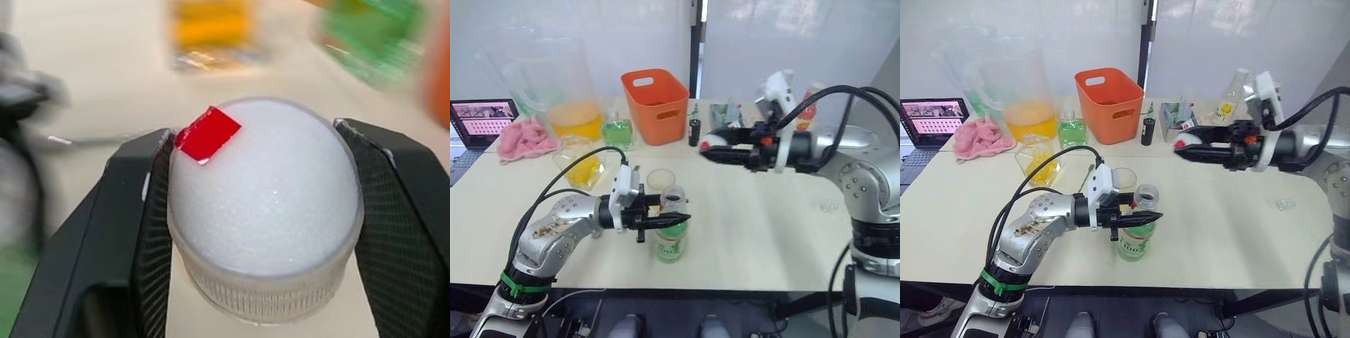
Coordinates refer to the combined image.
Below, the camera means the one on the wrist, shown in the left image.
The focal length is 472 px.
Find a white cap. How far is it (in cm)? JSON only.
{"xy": [265, 202], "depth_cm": 8.1}
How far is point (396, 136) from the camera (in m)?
0.08
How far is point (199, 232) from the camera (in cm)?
8.2
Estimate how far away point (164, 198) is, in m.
0.08
